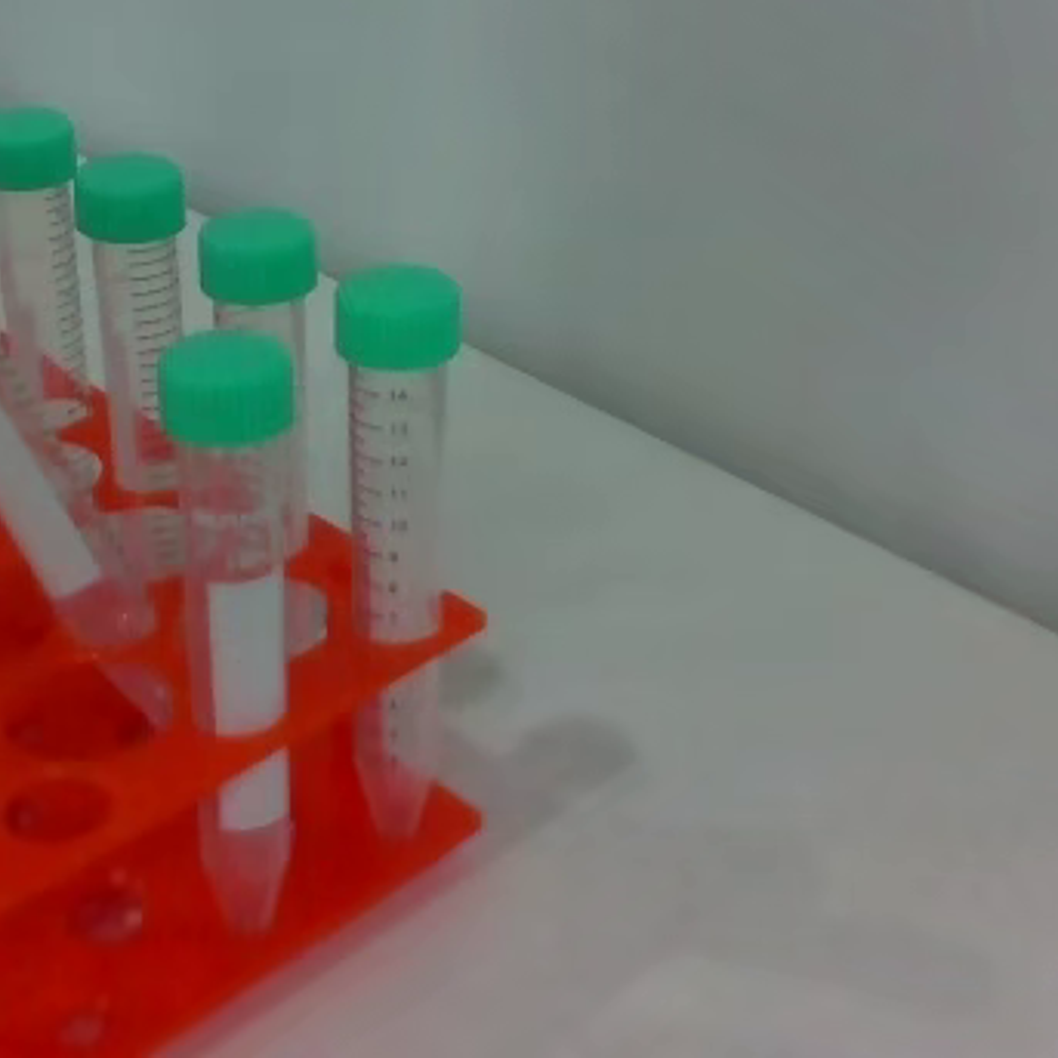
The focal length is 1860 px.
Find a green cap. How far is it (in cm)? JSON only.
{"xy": [226, 380], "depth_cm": 28.0}
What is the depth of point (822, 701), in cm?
40.0
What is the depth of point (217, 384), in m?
0.279
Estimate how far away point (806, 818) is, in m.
0.368
